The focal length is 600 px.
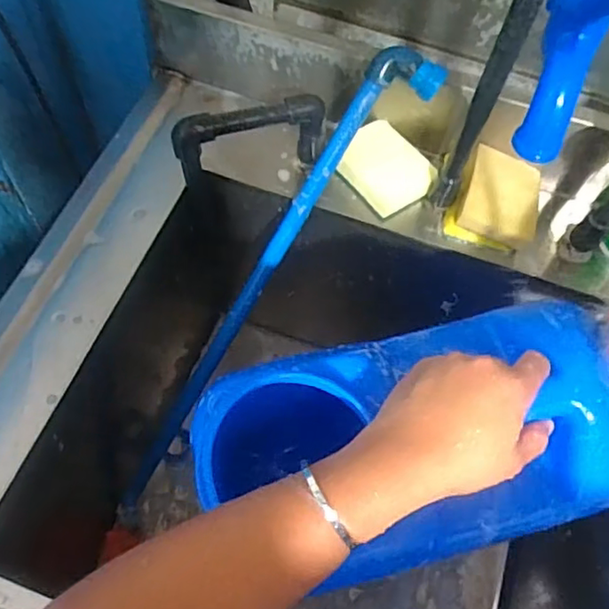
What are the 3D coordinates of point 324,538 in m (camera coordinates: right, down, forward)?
(0.010, 0.121, 0.307)

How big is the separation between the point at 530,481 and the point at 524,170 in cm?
35.3

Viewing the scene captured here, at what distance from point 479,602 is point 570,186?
55.1 centimetres

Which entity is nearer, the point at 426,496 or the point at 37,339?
the point at 426,496

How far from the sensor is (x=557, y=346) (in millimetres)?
407

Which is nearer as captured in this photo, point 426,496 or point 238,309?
point 426,496

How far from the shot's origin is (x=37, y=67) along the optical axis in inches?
29.95

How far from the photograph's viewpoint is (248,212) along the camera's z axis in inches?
26.97

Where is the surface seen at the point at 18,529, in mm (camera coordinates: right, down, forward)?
(-253, 199, 527)

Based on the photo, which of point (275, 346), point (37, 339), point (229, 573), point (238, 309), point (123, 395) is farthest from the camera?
point (275, 346)

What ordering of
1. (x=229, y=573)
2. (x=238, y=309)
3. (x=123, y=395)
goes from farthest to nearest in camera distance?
(x=123, y=395)
(x=238, y=309)
(x=229, y=573)

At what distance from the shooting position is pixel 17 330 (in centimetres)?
55.7

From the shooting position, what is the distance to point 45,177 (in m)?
0.857

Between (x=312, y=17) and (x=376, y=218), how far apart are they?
0.303 metres

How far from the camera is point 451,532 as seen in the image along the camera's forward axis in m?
0.405

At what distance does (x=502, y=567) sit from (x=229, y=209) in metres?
0.604

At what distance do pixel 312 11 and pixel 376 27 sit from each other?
8.5cm

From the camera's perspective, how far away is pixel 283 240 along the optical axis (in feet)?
2.089

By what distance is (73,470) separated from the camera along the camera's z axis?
2.062ft

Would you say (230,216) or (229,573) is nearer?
(229,573)

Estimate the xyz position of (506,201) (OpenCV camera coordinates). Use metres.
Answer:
(0.204, -0.104, 0.602)

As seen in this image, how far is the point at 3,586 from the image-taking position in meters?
0.462

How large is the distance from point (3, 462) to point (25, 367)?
8.7cm
